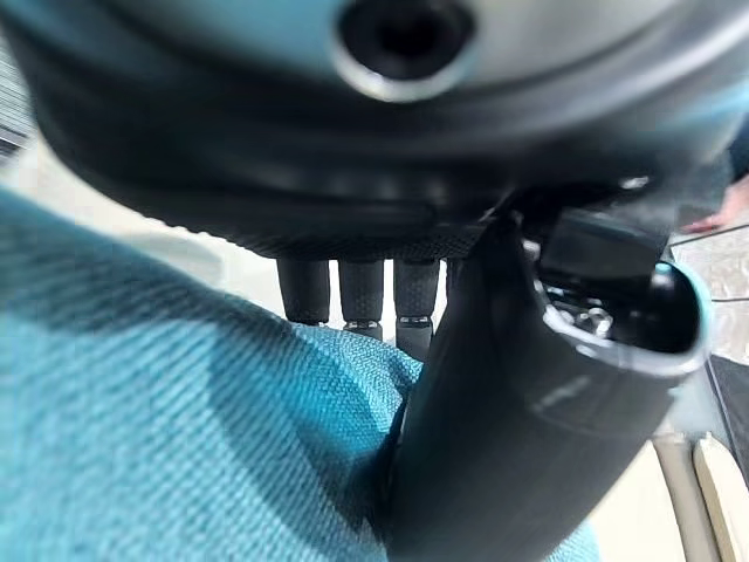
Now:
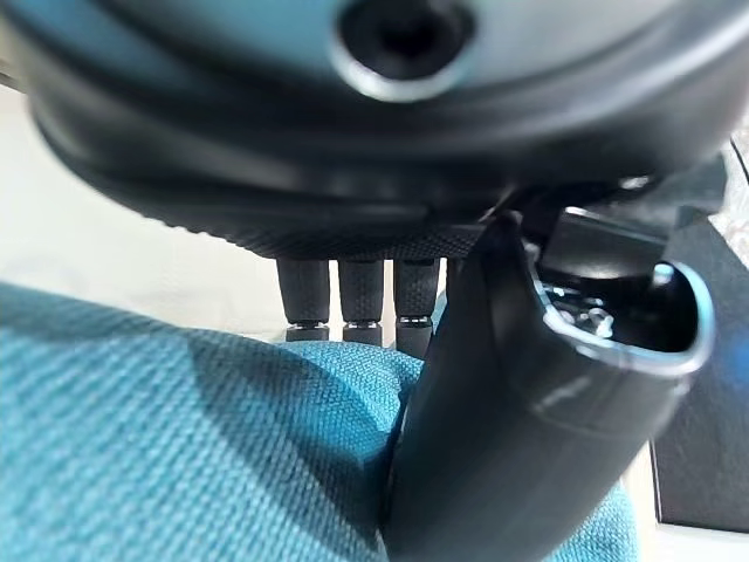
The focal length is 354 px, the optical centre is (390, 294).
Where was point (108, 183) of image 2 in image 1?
on the gripper
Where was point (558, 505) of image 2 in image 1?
on the gripper
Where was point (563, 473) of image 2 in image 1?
on the gripper
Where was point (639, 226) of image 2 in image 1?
moved
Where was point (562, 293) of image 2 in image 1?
moved
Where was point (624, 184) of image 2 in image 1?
on the gripper
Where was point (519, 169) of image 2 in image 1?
on the gripper
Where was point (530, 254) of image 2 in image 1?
on the gripper
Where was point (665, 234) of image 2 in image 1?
on the gripper
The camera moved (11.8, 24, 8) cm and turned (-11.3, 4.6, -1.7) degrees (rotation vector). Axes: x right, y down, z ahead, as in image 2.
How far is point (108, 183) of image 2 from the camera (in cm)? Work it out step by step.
Match in image 1: it moves with the camera, so can't triangulate
Depth: about 6.0 cm
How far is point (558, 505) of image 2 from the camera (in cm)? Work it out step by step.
Match in image 1: it moves with the camera, so can't triangulate
Depth: about 6.8 cm
